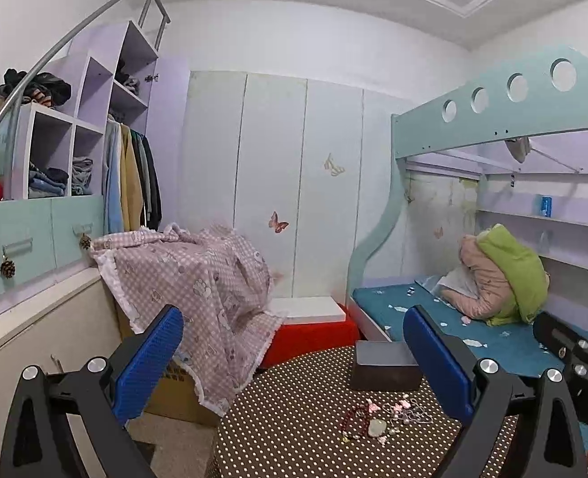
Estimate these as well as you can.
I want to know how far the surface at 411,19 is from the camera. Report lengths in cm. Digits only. 161
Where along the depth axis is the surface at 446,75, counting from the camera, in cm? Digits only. 175
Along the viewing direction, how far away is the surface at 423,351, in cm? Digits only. 9
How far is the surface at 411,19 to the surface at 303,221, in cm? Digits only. 199
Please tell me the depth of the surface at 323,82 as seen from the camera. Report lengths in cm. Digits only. 161
